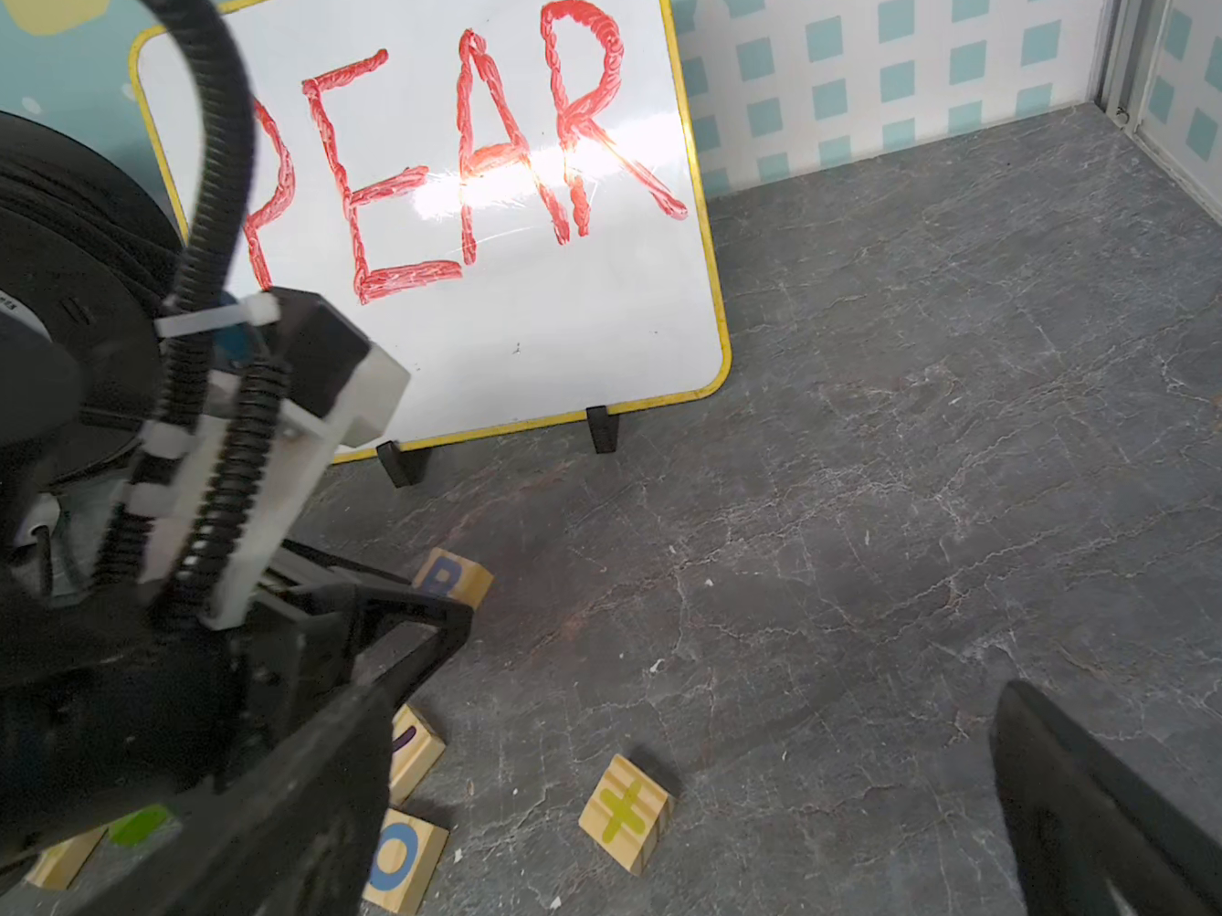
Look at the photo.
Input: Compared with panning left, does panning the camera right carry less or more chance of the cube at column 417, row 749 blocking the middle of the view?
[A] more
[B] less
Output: B
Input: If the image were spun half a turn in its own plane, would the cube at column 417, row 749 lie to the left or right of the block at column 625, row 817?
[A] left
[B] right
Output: B
